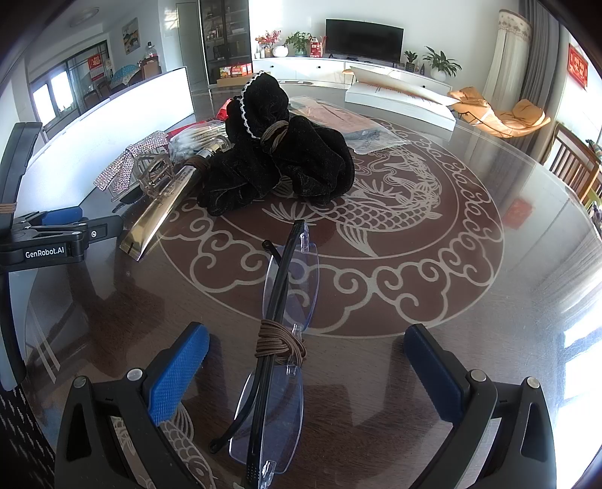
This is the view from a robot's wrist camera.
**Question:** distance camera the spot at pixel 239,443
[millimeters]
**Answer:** 80 mm.

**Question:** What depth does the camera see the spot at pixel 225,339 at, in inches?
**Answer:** 4.4 in.

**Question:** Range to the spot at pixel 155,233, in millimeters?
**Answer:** 157 mm.

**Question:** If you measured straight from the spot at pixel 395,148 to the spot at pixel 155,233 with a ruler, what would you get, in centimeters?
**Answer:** 26.5 cm.

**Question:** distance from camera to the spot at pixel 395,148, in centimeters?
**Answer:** 23.7 cm.

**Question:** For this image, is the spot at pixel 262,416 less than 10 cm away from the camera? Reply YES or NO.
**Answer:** YES.

